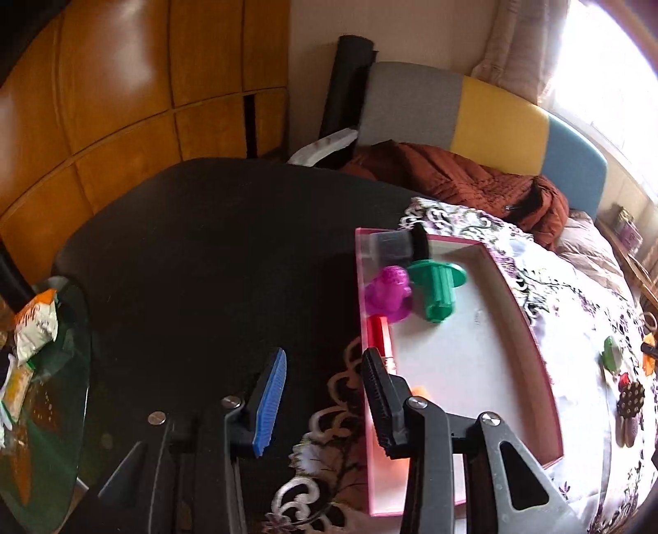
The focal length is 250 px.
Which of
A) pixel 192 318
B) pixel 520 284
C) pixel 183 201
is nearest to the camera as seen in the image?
pixel 192 318

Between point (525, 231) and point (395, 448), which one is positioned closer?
point (395, 448)

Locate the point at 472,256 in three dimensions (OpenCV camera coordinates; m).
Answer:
(0.213, -0.044, 0.314)

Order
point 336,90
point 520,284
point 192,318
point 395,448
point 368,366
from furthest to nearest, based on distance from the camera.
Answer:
point 336,90 → point 520,284 → point 192,318 → point 368,366 → point 395,448

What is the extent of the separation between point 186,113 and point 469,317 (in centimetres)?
99.3

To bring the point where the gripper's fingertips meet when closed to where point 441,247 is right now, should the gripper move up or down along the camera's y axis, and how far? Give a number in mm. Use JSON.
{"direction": "up", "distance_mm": 88}

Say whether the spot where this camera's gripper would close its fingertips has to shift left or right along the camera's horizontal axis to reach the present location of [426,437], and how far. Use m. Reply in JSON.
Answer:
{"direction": "right", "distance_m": 0.030}

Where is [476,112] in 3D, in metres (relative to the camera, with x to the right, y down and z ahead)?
(0.570, -0.648, 0.642)

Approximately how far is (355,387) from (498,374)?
15.1 centimetres

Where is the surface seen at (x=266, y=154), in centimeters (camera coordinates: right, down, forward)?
(-28.9, -67.5, 113.9)

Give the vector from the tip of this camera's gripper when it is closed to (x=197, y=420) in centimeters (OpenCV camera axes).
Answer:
(-4.3, 1.1, -6.1)

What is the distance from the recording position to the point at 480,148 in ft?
2.318

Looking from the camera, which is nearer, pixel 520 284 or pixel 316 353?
pixel 316 353

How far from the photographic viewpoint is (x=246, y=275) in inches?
11.43

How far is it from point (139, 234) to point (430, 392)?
19.09 inches

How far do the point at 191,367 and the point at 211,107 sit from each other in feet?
3.200

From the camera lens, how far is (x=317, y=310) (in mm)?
258

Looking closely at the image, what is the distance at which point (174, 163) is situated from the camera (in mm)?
707

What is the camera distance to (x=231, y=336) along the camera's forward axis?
23.3 cm

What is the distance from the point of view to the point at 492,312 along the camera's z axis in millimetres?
254

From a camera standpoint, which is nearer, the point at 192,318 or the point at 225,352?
the point at 225,352

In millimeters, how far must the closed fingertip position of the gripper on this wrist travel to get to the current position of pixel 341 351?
101

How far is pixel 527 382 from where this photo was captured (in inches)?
7.36

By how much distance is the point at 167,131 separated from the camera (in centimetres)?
61.0

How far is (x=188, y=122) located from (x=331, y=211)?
73.5 centimetres

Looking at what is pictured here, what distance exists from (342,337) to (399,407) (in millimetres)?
162

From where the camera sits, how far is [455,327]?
0.241 metres
